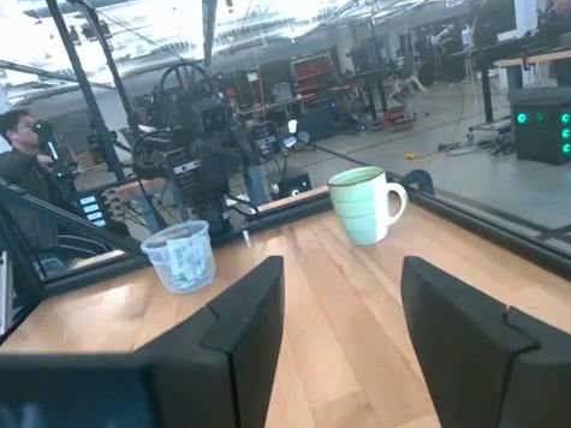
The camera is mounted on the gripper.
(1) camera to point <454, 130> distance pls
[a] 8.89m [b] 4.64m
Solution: [b]
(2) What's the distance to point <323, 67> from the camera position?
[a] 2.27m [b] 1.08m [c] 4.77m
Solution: [c]
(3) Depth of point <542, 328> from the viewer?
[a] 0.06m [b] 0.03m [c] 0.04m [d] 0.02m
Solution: [a]
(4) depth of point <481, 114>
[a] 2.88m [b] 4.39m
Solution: [b]
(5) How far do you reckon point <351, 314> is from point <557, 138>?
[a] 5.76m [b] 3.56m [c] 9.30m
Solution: [b]
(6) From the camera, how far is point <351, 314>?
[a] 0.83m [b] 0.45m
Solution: [b]
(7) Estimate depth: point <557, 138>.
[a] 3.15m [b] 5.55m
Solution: [a]
